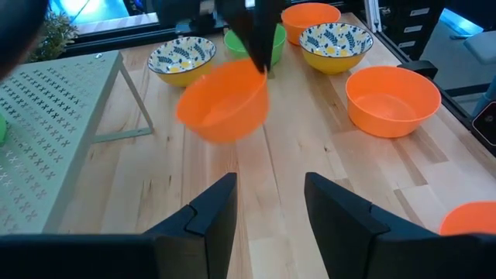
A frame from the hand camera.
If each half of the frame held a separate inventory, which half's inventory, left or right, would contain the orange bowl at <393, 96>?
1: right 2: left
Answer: 1
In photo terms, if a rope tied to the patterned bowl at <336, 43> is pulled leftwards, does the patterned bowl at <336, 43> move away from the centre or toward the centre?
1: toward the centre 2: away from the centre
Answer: 1
